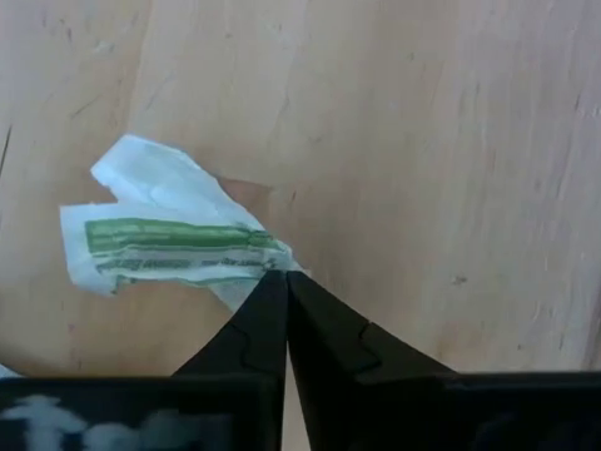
Query: To aim at the green-printed packet located at (269,256), must I shift up or down in what my camera sees?
1: up
2: down
Result: 1
